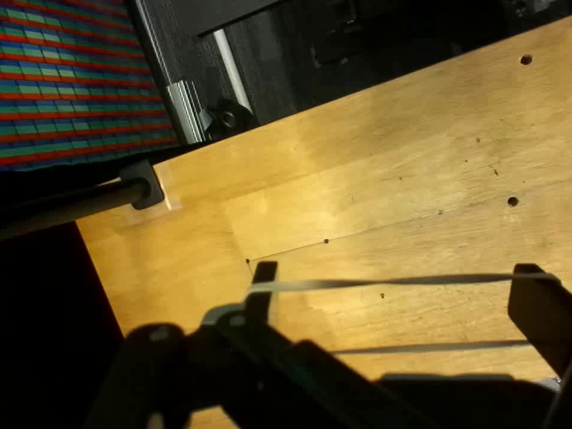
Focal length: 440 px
Input: Tell me the distance from the viewpoint to the wooden table at [358, 197]. No need to be exact. Reply in plain English.
Output: The wooden table at [358, 197] lies at roughly 47 cm from the camera.
Input: What depth would a depth sensor at the camera report for the surface at [115, 229]? No need to be exact. Reply in plain English.
Output: In this image, the depth of the surface at [115, 229] is roughly 59 cm.
Input: From where this photo was taken, how far away is the surface at [557, 305]? No need to be exact. Reply in plain English.
Output: In this image, the depth of the surface at [557, 305] is roughly 13 cm.
Input: I'm trying to figure out if the surface at [263, 308] or the surface at [529, 33] is closer to the camera. Which? Reply in plain English.
Output: Of the surface at [529, 33] and the surface at [263, 308], the one nearer the lens is the surface at [263, 308].
Input: Where along the depth axis is the surface at [238, 301], counting from the camera? No need to be exact. Reply in plain English.
Output: From where the picture was taken, the surface at [238, 301] is about 55 cm away.
